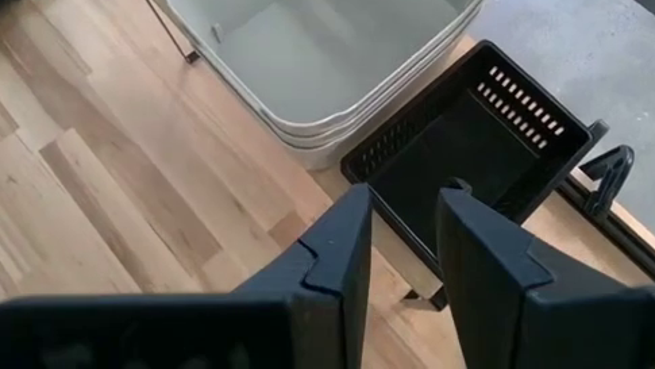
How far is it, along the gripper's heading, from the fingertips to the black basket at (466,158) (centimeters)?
23.2 cm from the fingertips.

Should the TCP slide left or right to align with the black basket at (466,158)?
Right for the black basket at (466,158).

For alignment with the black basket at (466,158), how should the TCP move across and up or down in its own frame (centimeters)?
Move the gripper 7.3 cm right and 9.4 cm down.

